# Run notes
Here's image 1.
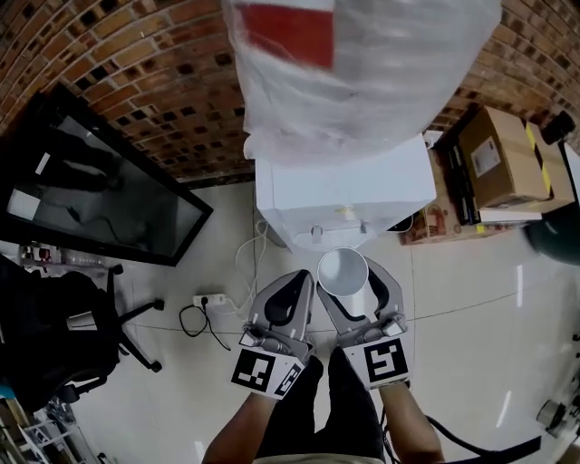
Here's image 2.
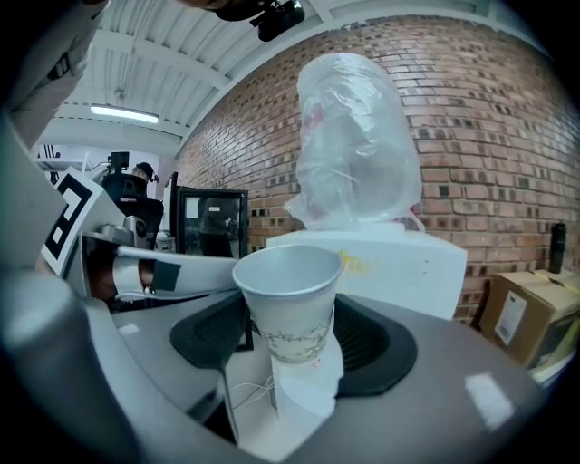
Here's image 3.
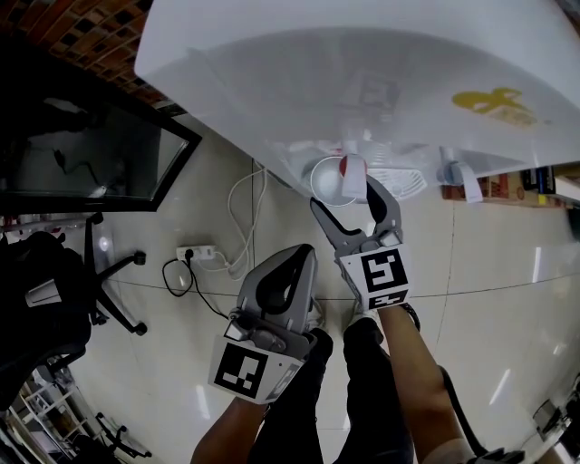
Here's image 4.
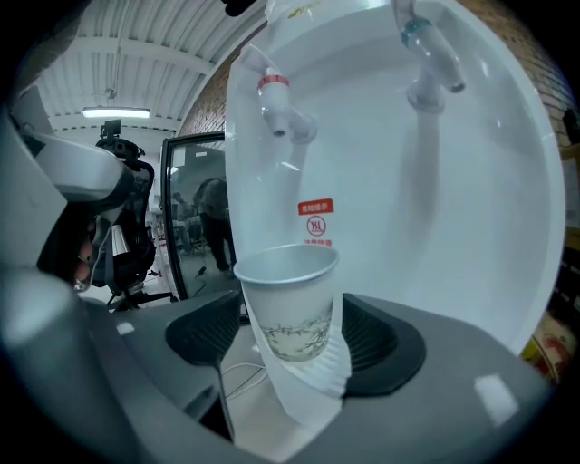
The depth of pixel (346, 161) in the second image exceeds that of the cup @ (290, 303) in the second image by 0.130 meters.
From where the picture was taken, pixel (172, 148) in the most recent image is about 0.495 meters away.
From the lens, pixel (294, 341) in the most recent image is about 0.072 meters away.
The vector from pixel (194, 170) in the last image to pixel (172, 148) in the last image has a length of 0.183 meters.
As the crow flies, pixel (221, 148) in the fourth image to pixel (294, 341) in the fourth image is 0.775 meters.
